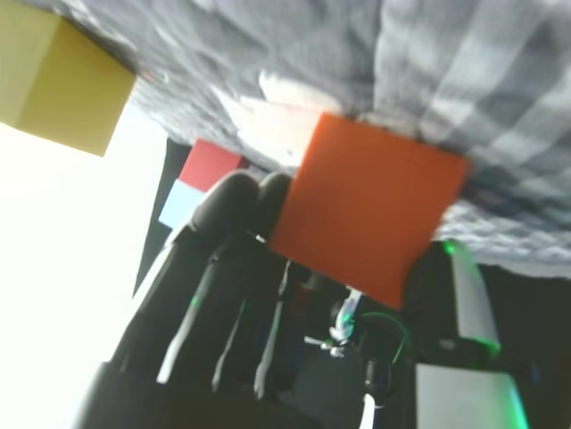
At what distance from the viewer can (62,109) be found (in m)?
0.119

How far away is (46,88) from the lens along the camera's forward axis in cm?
11.5

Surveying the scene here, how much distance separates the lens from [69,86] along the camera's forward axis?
117mm

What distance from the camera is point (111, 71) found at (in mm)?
121

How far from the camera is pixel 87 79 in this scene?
4.66 inches

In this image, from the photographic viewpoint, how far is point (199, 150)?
0.280 meters
